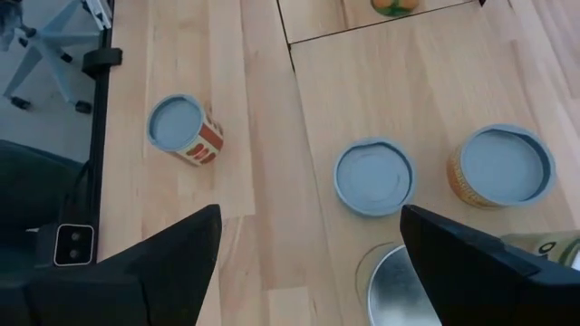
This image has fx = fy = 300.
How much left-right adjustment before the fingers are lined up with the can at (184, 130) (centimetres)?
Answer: 11.6 centimeters to the left
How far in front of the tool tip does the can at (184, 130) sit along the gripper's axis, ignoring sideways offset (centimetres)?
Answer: 20.0 centimeters
